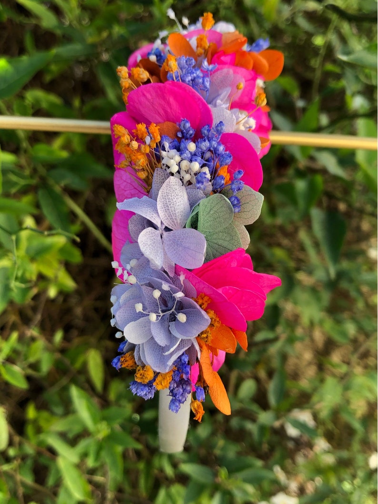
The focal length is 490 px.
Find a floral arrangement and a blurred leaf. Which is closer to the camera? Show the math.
Floral arrangement: at (189, 209), depth ~ 18.9 cm
Blurred leaf: at (329, 235), depth ~ 36.1 cm
Depths: 18.9 < 36.1
Answer: floral arrangement
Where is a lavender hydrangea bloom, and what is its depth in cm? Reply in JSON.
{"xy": [159, 319], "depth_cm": 18.3}
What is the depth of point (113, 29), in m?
0.362
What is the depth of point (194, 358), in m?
0.185
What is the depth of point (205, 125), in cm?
20.4
